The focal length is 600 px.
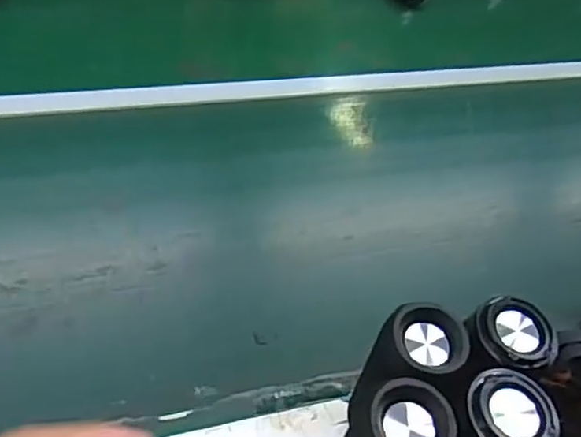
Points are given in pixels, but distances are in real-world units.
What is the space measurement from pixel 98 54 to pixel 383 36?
58.7 cm

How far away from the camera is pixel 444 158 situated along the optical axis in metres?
0.869

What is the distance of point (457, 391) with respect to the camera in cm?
41.1

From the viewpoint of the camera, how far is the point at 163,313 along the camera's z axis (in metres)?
0.624

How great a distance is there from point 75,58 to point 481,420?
1.008 metres

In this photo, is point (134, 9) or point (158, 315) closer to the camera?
point (158, 315)

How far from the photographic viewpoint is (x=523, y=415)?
413mm

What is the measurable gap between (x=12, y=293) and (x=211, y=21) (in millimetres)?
856

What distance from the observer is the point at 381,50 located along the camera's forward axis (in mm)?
1227

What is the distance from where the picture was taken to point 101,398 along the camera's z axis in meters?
0.550

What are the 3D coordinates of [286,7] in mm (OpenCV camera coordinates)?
(-10, -482, 1348)

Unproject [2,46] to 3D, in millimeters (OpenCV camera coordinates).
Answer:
(-549, -328, 1113)

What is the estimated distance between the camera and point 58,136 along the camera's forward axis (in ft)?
2.993

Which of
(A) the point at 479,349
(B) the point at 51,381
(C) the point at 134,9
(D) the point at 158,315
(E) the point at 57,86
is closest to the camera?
(A) the point at 479,349

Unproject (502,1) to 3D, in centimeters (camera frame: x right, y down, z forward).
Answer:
(50.7, -51.9, 141.9)

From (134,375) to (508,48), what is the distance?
1131mm

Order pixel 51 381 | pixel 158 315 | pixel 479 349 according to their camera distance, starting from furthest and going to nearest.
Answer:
pixel 158 315 > pixel 51 381 > pixel 479 349

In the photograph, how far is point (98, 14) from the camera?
3.876 ft

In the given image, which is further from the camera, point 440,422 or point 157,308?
point 157,308

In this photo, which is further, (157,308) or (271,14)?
(271,14)

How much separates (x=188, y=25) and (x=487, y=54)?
64.4cm

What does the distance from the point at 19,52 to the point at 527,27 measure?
1126 millimetres

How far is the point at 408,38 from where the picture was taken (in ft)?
4.118
